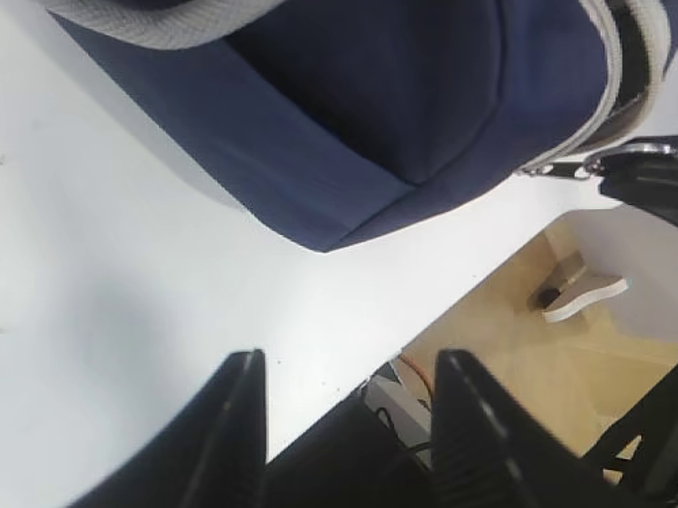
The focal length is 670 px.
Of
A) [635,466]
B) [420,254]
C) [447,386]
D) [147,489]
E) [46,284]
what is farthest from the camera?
[635,466]

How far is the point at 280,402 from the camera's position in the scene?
0.36 metres

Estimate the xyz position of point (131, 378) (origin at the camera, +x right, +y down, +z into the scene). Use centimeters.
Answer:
(-9.8, 5.9, 32.1)

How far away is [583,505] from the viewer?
73mm

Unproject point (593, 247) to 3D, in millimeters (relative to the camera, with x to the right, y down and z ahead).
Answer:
(507, -13, 1339)

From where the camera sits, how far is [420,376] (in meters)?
1.19

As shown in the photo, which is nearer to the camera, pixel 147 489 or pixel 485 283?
pixel 147 489

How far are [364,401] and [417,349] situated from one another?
31.5cm

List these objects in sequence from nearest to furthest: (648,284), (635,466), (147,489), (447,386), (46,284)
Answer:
(147,489)
(447,386)
(46,284)
(635,466)
(648,284)

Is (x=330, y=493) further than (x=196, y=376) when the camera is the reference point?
Yes

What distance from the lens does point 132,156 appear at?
318mm

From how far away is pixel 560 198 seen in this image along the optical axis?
0.44 meters

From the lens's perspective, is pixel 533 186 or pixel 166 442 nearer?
pixel 166 442

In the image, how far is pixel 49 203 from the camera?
0.30 meters

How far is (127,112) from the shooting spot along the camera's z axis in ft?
1.04

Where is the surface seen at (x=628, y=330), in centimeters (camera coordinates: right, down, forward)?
(61.2, 16.2, 143.0)

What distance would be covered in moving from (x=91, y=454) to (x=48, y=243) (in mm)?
99

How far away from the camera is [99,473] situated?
0.32 meters

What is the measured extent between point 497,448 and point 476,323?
4.086 feet

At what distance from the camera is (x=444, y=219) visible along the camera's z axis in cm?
40.1

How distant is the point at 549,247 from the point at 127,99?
1.20 m

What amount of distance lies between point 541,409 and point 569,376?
0.10m

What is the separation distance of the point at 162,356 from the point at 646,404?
0.41 m
